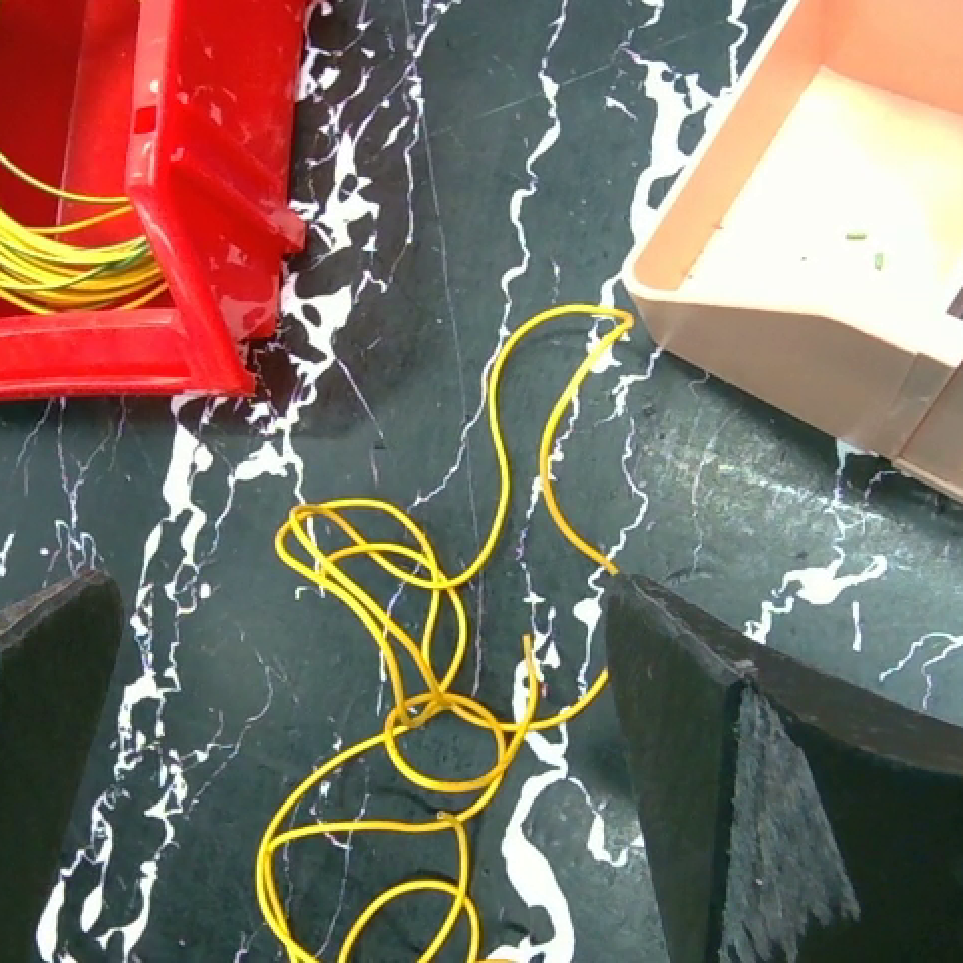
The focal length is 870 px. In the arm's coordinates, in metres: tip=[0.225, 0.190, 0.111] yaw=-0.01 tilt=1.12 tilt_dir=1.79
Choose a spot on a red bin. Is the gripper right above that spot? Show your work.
Red bin: pixel (195, 145)
Spot straight below the gripper: (524, 616)
Gap right in the image ≈ -0.061 m
Gap up in the image ≈ 0.118 m
Image right, in the arm's axes = (cos(yaw), sin(yaw)) = (cos(-0.01), sin(-0.01)) = (1.000, -0.010)
Image up, in the arm's axes = (-sin(yaw), cos(yaw)) = (0.010, 1.000)
Move = gap right × image right + gap up × image up = -0.061 × (1.000, -0.010) + 0.118 × (0.010, 1.000) = (-0.060, 0.119) m
Target = tip + move = (0.225, 0.190) + (-0.060, 0.119) = (0.165, 0.309) m
Length of the move = √((-0.060)² + 0.119²) = 0.133 m
Lined up (within 0.02 m)? 0.133 ≥ 0.02, so no
